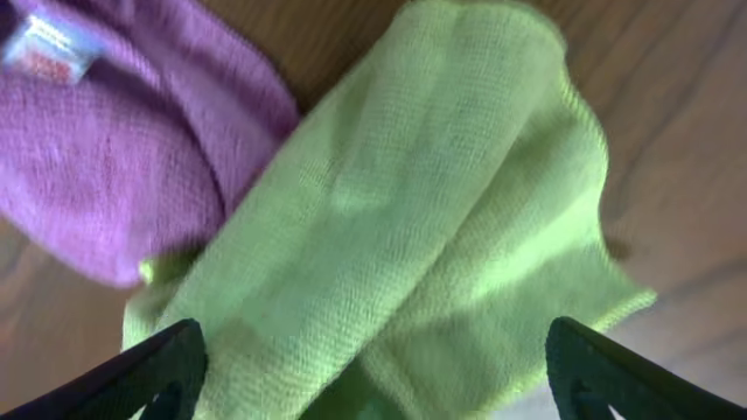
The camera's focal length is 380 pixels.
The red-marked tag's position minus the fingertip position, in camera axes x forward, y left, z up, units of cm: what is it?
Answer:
3.7, 11.3, 9.2
